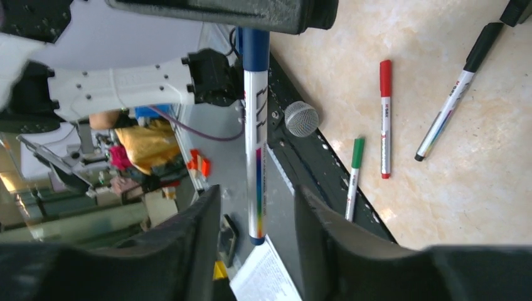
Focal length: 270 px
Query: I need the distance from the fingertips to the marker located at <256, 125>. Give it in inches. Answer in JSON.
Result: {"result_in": 1.7}
